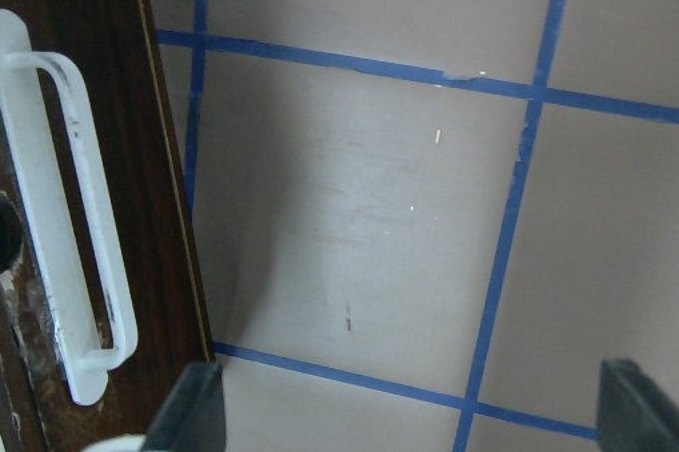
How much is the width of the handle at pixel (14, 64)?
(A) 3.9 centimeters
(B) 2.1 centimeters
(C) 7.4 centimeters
A
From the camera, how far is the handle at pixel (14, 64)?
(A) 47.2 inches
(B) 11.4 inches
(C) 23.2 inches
B
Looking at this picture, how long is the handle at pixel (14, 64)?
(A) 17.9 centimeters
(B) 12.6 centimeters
A
